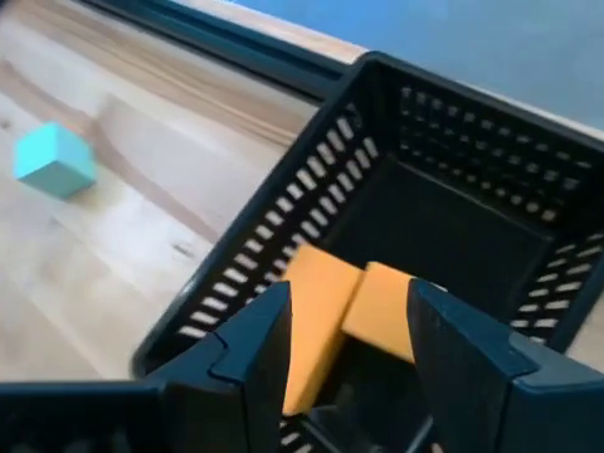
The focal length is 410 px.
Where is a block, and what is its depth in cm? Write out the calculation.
Location: (53, 159)
Edge pixels: (40, 190), (72, 133)
Size in pixels = sqrt((72 - 40)**2 + (190 - 133)**2) = 65 px
Real size ~ 4.0 cm
Distance = focal length * real size / size in pixels = 410 * 4.0 / 65 = 25.2 cm
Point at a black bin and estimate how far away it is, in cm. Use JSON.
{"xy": [428, 181], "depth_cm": 19.8}
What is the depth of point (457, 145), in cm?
17.6
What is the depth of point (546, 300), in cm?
14.5
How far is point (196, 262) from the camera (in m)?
0.22
